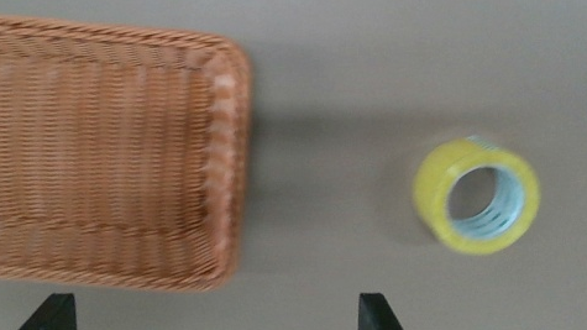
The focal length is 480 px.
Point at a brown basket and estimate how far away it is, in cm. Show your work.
Position in the image: (37, 148)
Edges: (37, 278), (54, 20)
Apparent span = √((54 - 37)² + (278 - 20)²) = 259 px
Real span ≈ 23.9 cm
Distance = focal length · real span / apparent span = 480 · 23.9 / 259 = 44.3 cm
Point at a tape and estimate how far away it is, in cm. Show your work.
Position in the image: (482, 234)
Edges: (419, 169), (529, 224)
Apparent span = √((529 - 419)² + (224 - 169)²) = 123 px
Real span ≈ 11.7 cm
Distance = focal length · real span / apparent span = 480 · 11.7 / 123 = 45.7 cm
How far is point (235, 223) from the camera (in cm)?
44.8
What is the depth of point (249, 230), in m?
0.51
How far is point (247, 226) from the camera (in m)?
0.51
